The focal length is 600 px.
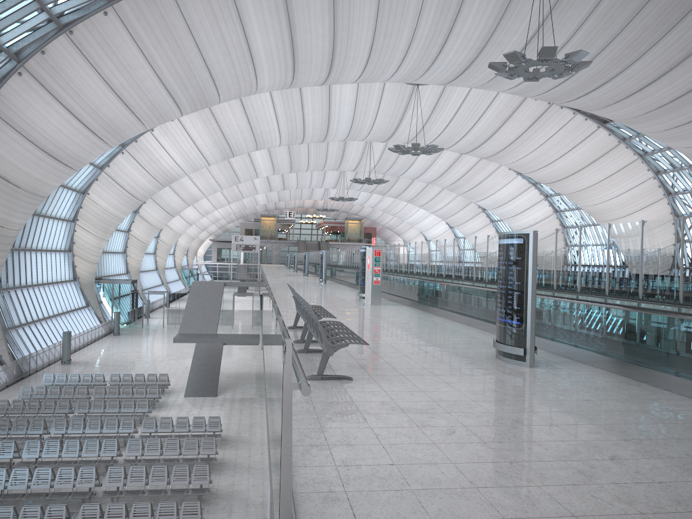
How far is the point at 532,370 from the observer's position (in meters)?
8.00

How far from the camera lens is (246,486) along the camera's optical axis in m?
16.7

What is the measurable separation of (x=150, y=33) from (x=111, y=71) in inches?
99.0

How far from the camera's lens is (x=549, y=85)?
34045 mm

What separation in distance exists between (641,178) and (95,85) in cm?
4198

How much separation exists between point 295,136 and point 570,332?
138ft

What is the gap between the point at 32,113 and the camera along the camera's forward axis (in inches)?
1019

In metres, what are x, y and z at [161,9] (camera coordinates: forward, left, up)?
(24.50, 7.53, 10.21)

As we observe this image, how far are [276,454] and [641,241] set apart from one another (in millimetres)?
8863

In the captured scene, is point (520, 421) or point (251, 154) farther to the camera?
point (251, 154)

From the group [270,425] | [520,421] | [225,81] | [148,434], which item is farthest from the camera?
[225,81]

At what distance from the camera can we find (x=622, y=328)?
8.00 m

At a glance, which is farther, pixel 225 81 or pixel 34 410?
pixel 225 81

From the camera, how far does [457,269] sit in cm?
1921

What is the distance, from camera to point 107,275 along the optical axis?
56349 mm

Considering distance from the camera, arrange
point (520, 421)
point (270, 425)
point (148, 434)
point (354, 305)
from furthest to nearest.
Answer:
1. point (148, 434)
2. point (354, 305)
3. point (520, 421)
4. point (270, 425)

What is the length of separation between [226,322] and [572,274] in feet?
143

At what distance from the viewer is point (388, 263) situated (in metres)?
29.5

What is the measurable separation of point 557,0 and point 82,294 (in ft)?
127

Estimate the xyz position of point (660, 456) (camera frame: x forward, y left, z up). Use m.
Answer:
(4.51, -2.37, -1.48)

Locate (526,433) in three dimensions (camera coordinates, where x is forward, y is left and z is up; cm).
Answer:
(502, -152, -146)

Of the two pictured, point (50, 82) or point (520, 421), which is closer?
point (520, 421)

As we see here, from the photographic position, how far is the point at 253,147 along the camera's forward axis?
4947 centimetres
